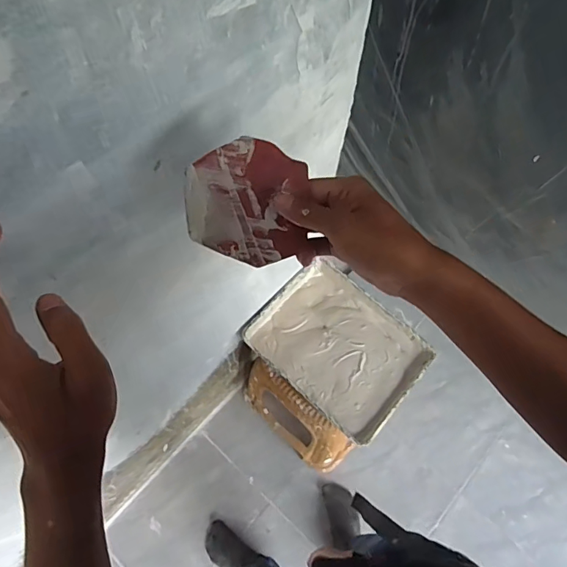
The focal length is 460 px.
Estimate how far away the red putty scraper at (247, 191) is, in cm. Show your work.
Endpoints: (251, 137), (252, 266)
Real size ≈ 10.4 cm
Apparent size = √((252 - 251)² + (266 - 137)²) = 129 px
Depth = focal length × real size / apparent size = 460 × 10.4 / 129 = 37.1 cm
